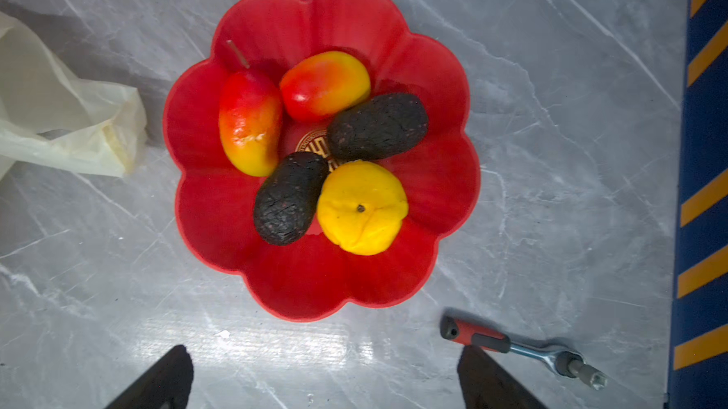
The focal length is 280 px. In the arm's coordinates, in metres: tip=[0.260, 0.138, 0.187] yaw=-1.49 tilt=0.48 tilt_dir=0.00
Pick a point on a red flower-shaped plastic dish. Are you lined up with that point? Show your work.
Red flower-shaped plastic dish: at (284, 23)
Spot straight below the gripper: (318, 264)
Gap right in the picture: about -0.029 m
Gap up in the picture: about 0.191 m
Picture right, in the arm's axes = (cos(yaw), sin(yaw)) = (cos(-1.49), sin(-1.49)) = (0.081, -0.997)
Picture up, in the arm's axes = (-sin(yaw), cos(yaw)) = (0.997, 0.081)
Move = gap right * picture right + gap up * picture up = -0.029 * (0.081, -0.997) + 0.191 * (0.997, 0.081) = (0.188, 0.044) m
Target = tip + move = (0.260, 0.138) + (0.188, 0.044) = (0.448, 0.182) m
Length of the move = sqrt(0.188^2 + 0.044^2) = 0.193 m
Lined up (within 0.02 m)? 0.193 >= 0.02, so no
